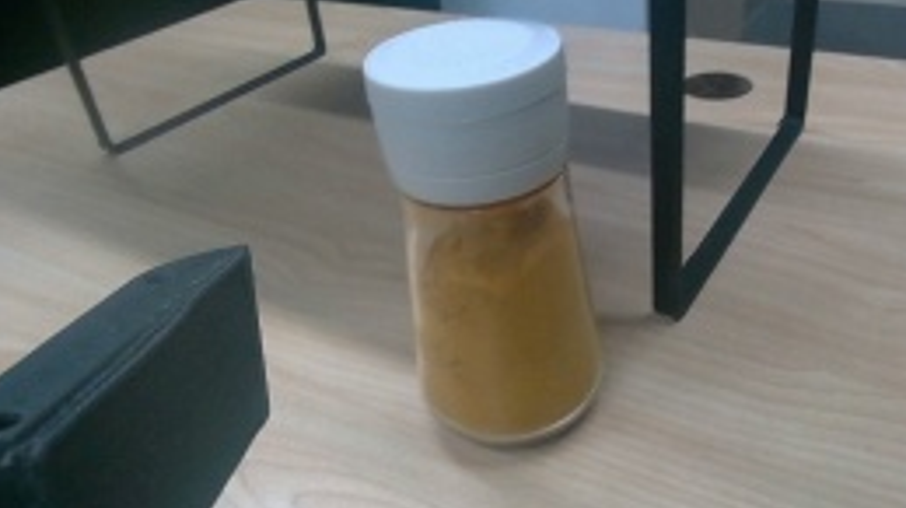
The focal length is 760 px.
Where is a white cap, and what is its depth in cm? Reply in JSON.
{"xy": [463, 78], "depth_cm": 21.7}
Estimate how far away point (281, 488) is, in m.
0.285
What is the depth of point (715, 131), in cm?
51.3
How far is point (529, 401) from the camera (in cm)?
27.8
